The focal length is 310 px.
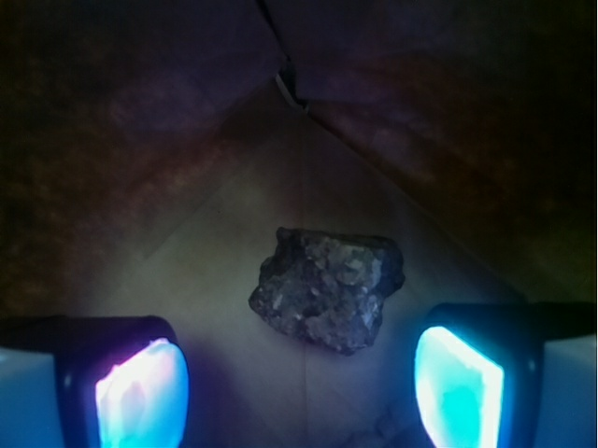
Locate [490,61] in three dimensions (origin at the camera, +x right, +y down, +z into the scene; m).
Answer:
(0.043, -0.035, 0.060)

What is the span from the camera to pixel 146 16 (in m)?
0.063

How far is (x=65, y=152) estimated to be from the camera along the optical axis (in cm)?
7.8

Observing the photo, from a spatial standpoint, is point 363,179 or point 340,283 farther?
point 363,179

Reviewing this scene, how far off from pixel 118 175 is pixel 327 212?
0.063m

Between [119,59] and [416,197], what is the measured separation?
85 millimetres

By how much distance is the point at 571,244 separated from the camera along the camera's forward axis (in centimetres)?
7.6

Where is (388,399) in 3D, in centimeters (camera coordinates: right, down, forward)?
(2.8, 4.6, 8.0)

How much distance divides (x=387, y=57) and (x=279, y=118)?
0.129ft

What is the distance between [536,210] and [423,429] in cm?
6.5

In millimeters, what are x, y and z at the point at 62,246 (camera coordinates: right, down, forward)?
(-70, 6, 93)

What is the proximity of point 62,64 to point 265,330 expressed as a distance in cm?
8.2

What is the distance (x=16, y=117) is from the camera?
0.214 feet

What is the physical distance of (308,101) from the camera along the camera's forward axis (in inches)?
3.76

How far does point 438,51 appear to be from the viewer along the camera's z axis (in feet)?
0.209

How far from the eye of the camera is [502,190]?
0.081 metres

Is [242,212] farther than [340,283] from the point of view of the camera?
Yes

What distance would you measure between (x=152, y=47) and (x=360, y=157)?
0.209 ft

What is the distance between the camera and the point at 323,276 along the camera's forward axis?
0.067m

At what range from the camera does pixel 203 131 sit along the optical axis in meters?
0.093
